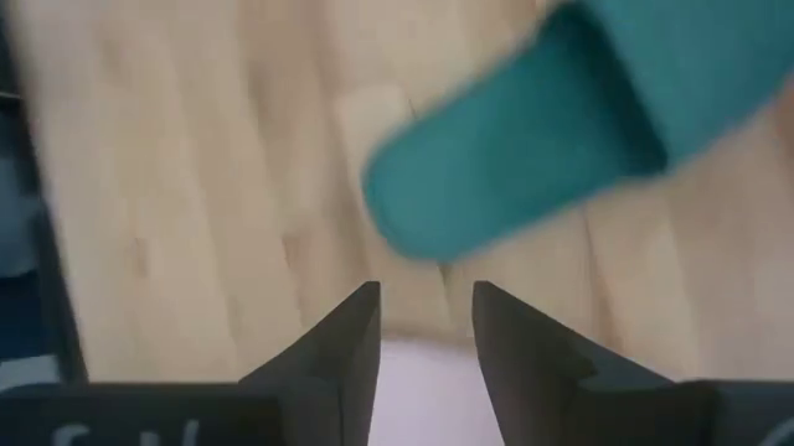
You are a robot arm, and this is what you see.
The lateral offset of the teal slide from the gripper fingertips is 9.9 centimeters right.
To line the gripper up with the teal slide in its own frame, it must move 5.7 centimeters up.
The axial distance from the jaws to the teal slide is 9.2 centimeters.
